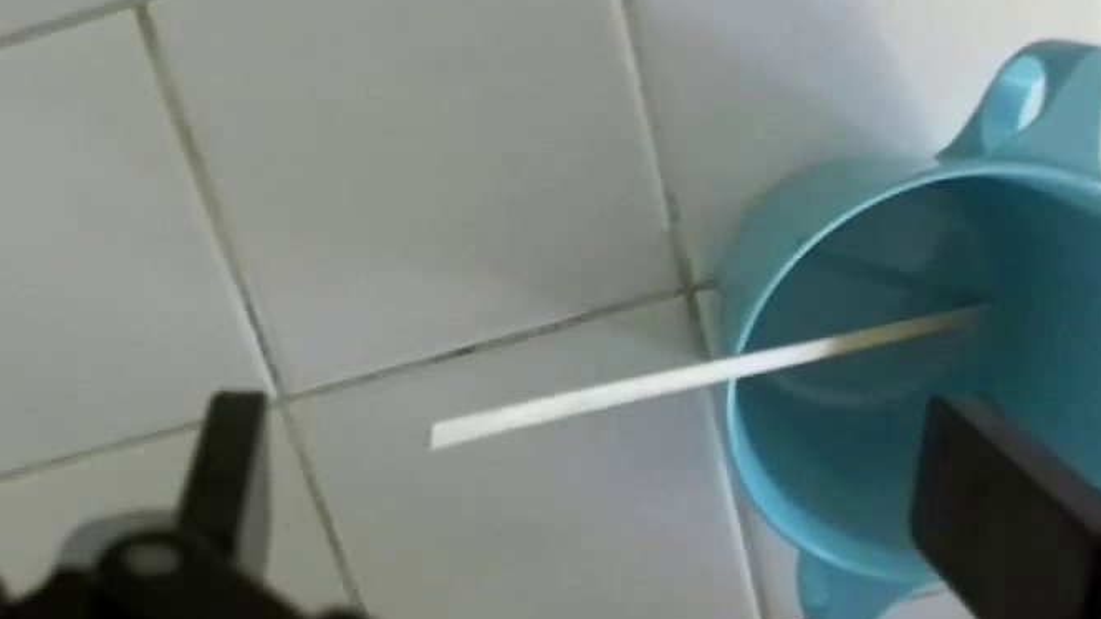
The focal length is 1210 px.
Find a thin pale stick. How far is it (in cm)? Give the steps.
Location: (583, 399)
Edge pixels: (430, 437), (973, 312)
Apparent span = √((973 − 430)² + (437 − 312)²) = 557 px
Real span ≈ 14.6 cm
Distance = focal length × real span / apparent span = 1210 × 14.6 / 557 = 31.7 cm
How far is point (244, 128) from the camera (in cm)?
30.4
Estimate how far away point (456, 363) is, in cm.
32.7
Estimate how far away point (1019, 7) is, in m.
0.291
